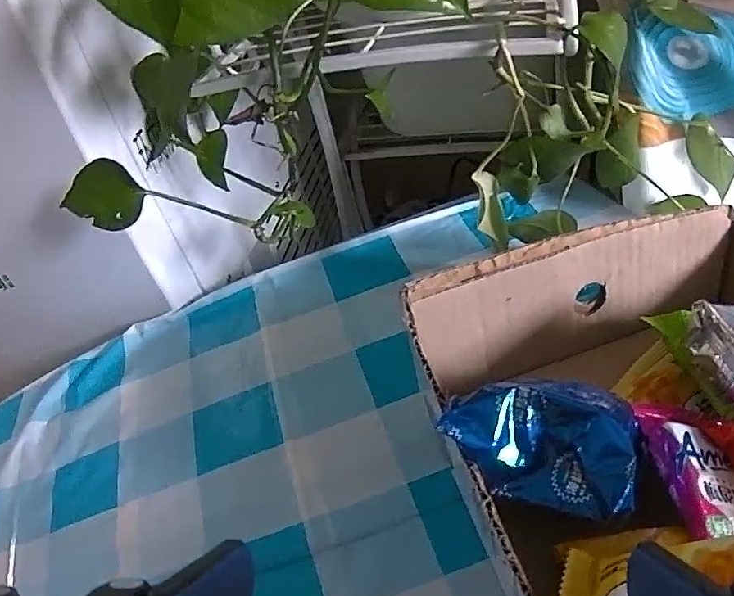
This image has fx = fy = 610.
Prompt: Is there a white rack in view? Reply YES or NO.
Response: YES

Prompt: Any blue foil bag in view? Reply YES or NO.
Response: YES

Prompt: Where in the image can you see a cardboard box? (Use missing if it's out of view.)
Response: (532, 288)

